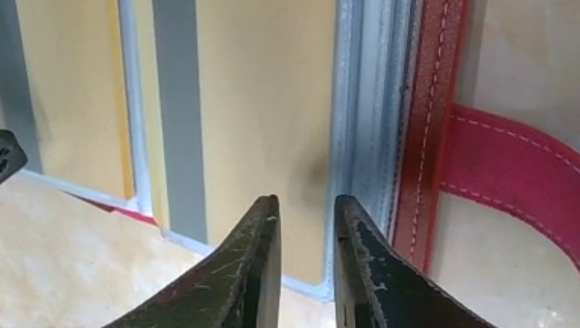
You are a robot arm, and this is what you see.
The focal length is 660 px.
what depth is pixel <504, 199> at
[1] 0.219 m
[2] 0.142 m
2
Estimate the distance between the camera and pixel <145, 178>.
[1] 0.189 m
[2] 0.305 m
1
Pixel <28, 34> — depth?
[1] 1.565 m
[2] 0.188 m
[3] 0.381 m
[4] 0.772 m
2
